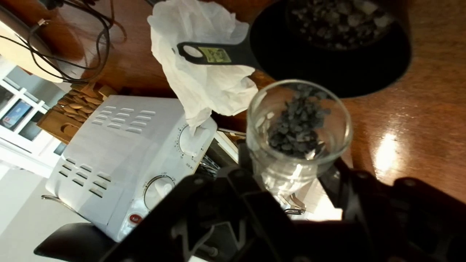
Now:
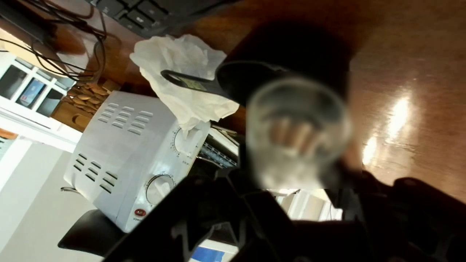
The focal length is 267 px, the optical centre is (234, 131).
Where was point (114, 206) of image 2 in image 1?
[105, 212]
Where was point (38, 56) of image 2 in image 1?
[33, 53]
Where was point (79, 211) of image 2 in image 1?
hidden
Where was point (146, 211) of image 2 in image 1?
[142, 217]
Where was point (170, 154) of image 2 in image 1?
[173, 154]
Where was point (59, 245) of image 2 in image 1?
[35, 252]
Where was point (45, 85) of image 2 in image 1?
[31, 107]
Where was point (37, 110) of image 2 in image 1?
[19, 133]
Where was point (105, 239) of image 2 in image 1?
[91, 249]
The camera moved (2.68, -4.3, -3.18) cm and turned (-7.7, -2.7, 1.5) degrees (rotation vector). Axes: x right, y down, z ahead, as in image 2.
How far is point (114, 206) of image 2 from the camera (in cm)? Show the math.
In image 1: (105, 212)
Lens distortion: small
Corrected for the turn = (105, 212) rotated by (7.7, 2.7, -1.5) degrees = (125, 176)
Parallax in y = 176 - 206 = -30 px
Pixels from centre = 176 - 131 = 45 px
Depth = (focal length * move down - pixels from centre * move ahead) / parallax = (267 * (-4.3) - 45 * (-3.18)) / (-30) = (-1148.1 - (-143.1)) / (-30) = -1005 / (-30) = 33.5 cm
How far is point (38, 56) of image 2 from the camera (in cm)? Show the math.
In image 1: (33, 53)
Lens distortion: small
Corrected for the turn = (33, 53) rotated by (7.7, 2.7, -1.5) degrees = (41, 21)
Parallax in y = 21 - 56 = -35 px
Pixels from centre = 21 - 131 = -110 px
Depth = (focal length * move down - pixels from centre * move ahead) / parallax = (267 * (-4.3) - (-110) * (-3.18)) / (-35) = (-1148.1 - 349.8) / (-35) = -1497.9 / (-35) = 42.8 cm
